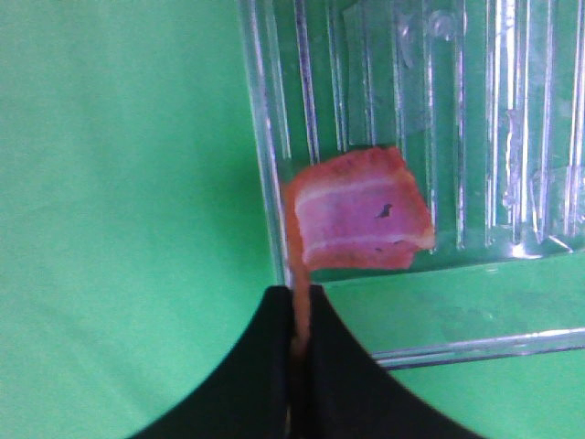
Q1. I want to know how far the spot at pixel 74,197 is from the spot at pixel 91,150. Measure in cm. A rough figure will do. Don't use digits.
A1. Two centimetres.

Q2. depth from camera for the spot at pixel 348,223
Measure in cm. A rough figure will do. Don't use digits.
A2. Eighteen centimetres.

Q3. distance from camera to the spot at pixel 127,297? Measure in cm. A rough figure will do. Don't use digits.
A3. Nineteen centimetres.

Q4. Give me the depth of the spot at pixel 91,150. Measure in cm. A rough figure will do. Don't use digits.
A4. Seventeen centimetres.

